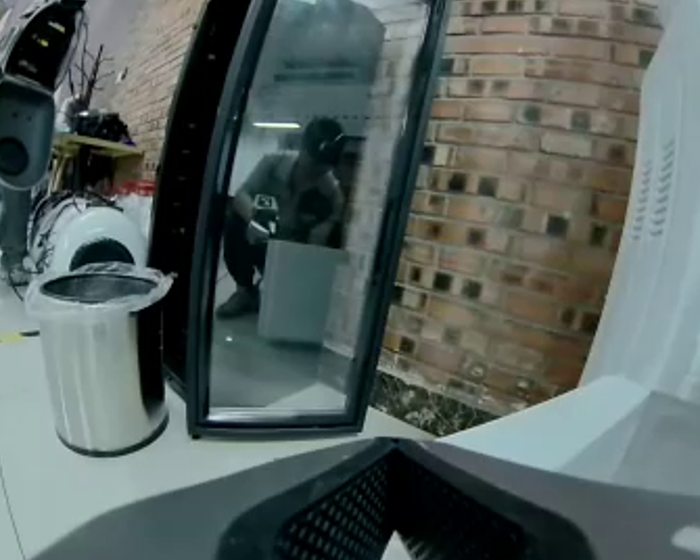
[request] How far away does the spot at column 546, row 59 sit from the point where this was shot?
A) 307 millimeters
B) 960 millimeters
C) 543 millimeters
[reply] C
[request] What's the depth of the spot at column 314, row 358 in this frame?
A) 390 millimeters
B) 664 millimeters
C) 135 millimeters
D) 229 millimeters
[reply] B
[request] From where the camera is, is the spot at column 278, row 372 the more distant one compared to the spot at column 425, row 364?
A) No
B) Yes
[reply] A
[request] How much distance separates the camera from the spot at column 454, row 36?
A) 662 millimeters
B) 999 millimeters
[reply] A
[request] The spot at column 550, row 270 is less than 400 millimeters from camera, true?
A) No
B) Yes
[reply] A
[request] What's the distance to the spot at column 498, row 239 from the camera position?
A) 649 millimeters
B) 301 millimeters
[reply] A
